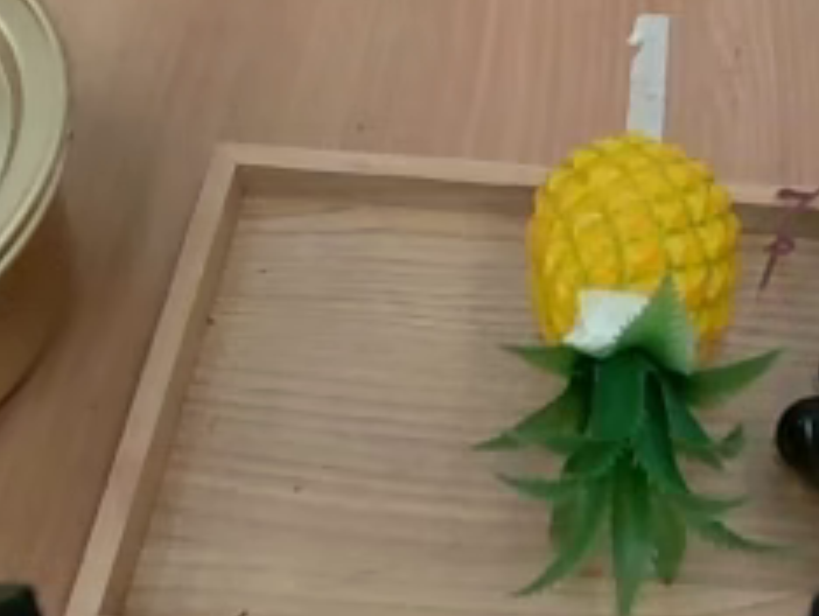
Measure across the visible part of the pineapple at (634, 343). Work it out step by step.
Actual size ≈ 11.1 cm
Edge pixels: (610, 563), (657, 142)
Size in pixels = √((657 - 610)² + (563 - 142)²) = 424 px
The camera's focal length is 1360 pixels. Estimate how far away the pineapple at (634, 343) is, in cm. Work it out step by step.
Depth = focal length × actual size / size in pixels = 1360 × 11.1 / 424 = 35.6 cm
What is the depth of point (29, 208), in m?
0.34
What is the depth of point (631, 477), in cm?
32.2
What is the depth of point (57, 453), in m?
0.38
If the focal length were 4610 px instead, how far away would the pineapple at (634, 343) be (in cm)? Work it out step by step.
Depth = focal length × actual size / size in pixels = 4610 × 11.1 / 424 = 120.7 cm
